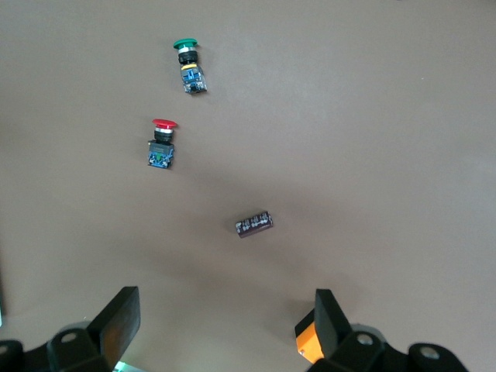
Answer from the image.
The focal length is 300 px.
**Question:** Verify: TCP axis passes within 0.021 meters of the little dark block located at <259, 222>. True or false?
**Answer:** False.

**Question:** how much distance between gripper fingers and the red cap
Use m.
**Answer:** 0.378

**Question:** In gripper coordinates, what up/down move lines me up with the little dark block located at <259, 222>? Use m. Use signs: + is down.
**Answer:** 0.043

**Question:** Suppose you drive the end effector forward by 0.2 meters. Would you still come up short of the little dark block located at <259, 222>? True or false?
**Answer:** True.

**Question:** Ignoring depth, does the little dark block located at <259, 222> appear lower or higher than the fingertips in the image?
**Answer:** Higher.

